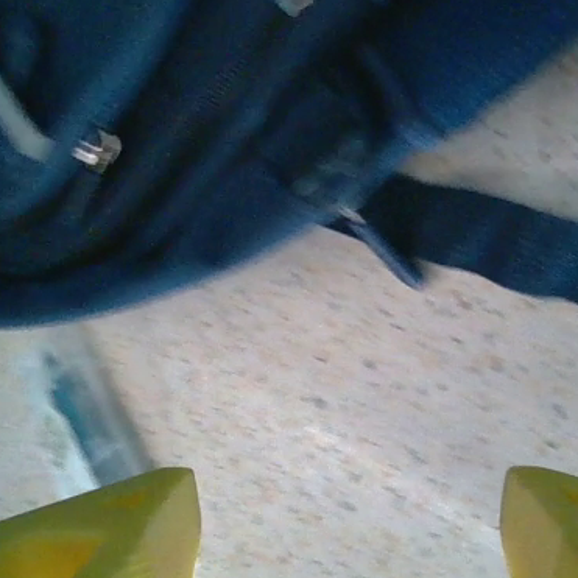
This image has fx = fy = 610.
Relative to the loose strap @ column 572, row 265, does the gripper go toward or away from it when sliding slightly left in the camera's view?
away from
If the gripper swept sideways toward the loose strap @ column 572, row 265, which of its sides, left or right, would the gripper reach first, as seen from the camera?
left
